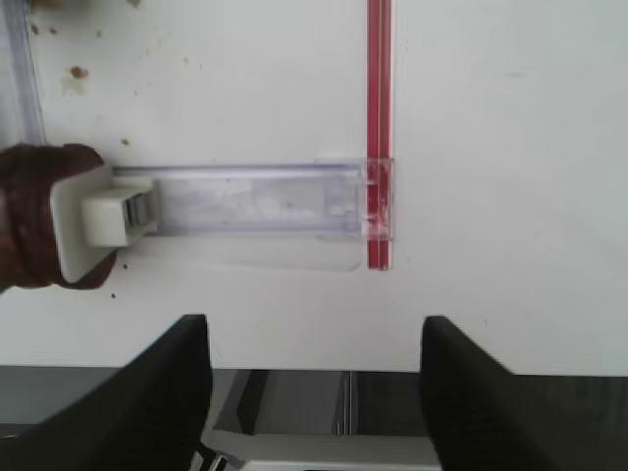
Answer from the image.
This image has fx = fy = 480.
the upright-stacked meat patties seen at (34, 217) offset above or below gripper aim (wrist camera) (inches)	up 0.3
required lateral move for the upright-stacked meat patties seen at (34, 217)	left
the upright-stacked meat patties seen at (34, 217) depth (from camera) (inches)	7.2
